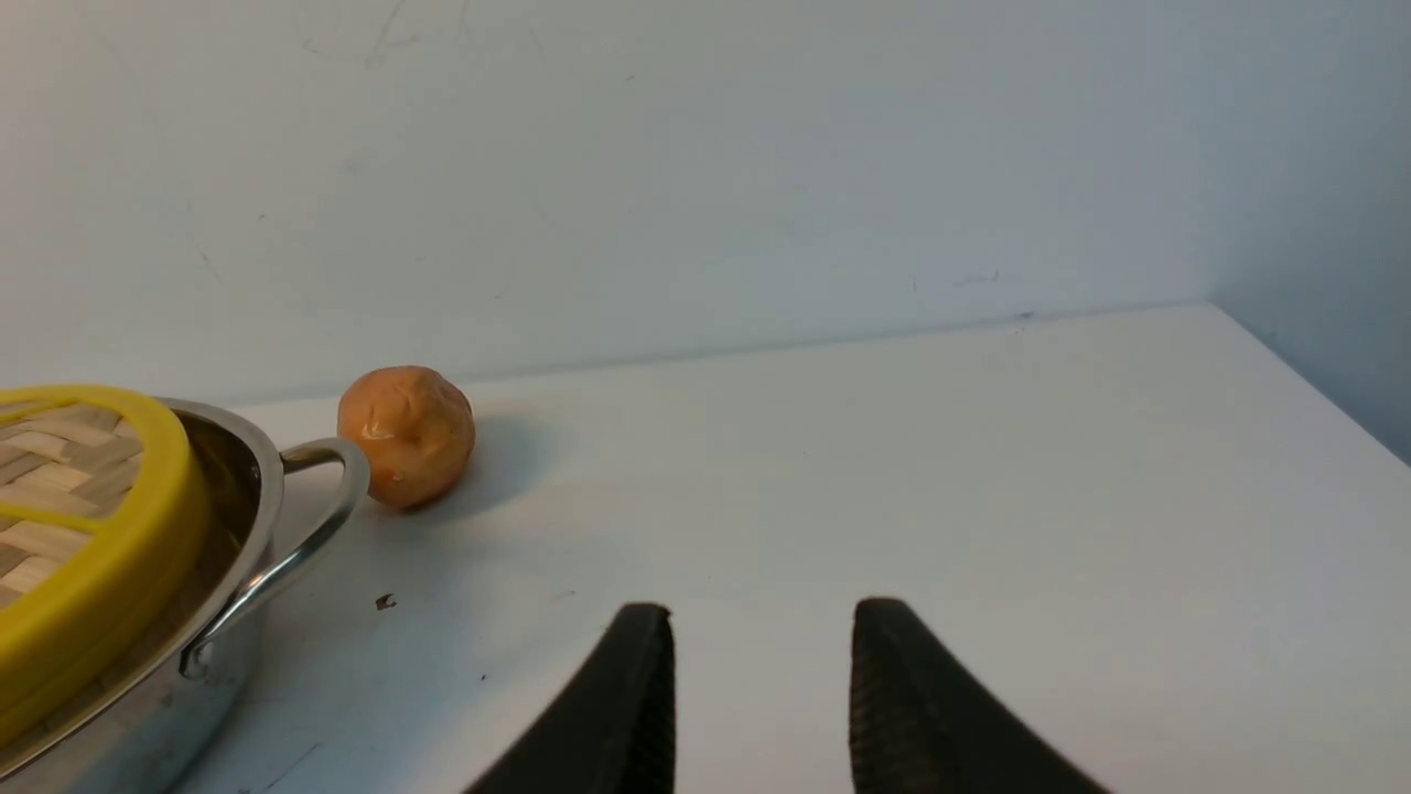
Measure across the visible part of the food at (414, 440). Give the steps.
Actual size ~ 6.9 cm
Edge pixels: (378, 370), (443, 494)
Size in pixels = sqrt((443 - 378)**2 + (494 - 370)**2) = 140 px
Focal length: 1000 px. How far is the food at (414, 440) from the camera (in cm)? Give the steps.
Depth = focal length * actual size / size in pixels = 1000 * 6.9 / 140 = 49.3 cm
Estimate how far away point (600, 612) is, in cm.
41.1
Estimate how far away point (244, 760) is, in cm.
36.4
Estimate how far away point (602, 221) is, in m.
0.571
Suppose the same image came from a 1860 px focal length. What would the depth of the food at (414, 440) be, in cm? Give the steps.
Depth = focal length * actual size / size in pixels = 1860 * 6.9 / 140 = 91.7 cm
